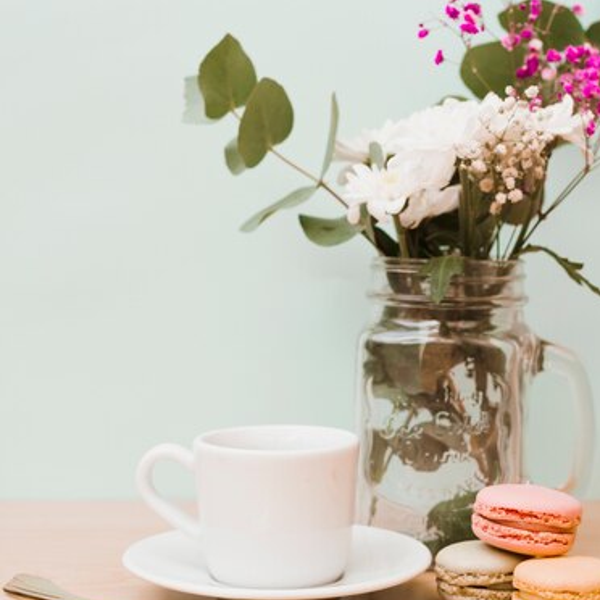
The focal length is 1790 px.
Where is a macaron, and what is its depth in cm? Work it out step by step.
Position in the image: (526, 518)
Edges: (473, 512), (578, 525)
Size in pixels = sqrt((578 - 473)^2 + (525 - 512)^2) = 106 px
True size: about 4.3 cm
Depth = focal length * true size / size in pixels = 1790 * 4.3 / 106 = 72.6 cm
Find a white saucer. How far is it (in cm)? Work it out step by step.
Position in the image: (358, 575)
Edges: (133, 571), (429, 562)
Size in pixels = sqrt((429 - 133)^2 + (571 - 562)^2) = 296 px
True size: about 12.4 cm
Depth = focal length * true size / size in pixels = 1790 * 12.4 / 296 = 75.0 cm
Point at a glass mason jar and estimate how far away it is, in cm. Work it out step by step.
Position in the image: (452, 397)
Edges: (420, 539), (478, 262)
Size in pixels = sqrt((478 - 420)^2 + (539 - 262)^2) = 283 px
True size: about 12.8 cm
Depth = focal length * true size / size in pixels = 1790 * 12.8 / 283 = 81.0 cm
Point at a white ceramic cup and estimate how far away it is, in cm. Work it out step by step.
Position in the image: (266, 502)
Edges: (136, 478), (354, 518)
Size in pixels = sqrt((354 - 136)^2 + (518 - 478)^2) = 222 px
True size: about 8.9 cm
Depth = focal length * true size / size in pixels = 1790 * 8.9 / 222 = 71.8 cm
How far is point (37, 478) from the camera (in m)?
0.964
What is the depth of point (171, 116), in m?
0.965
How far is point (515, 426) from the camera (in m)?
0.820
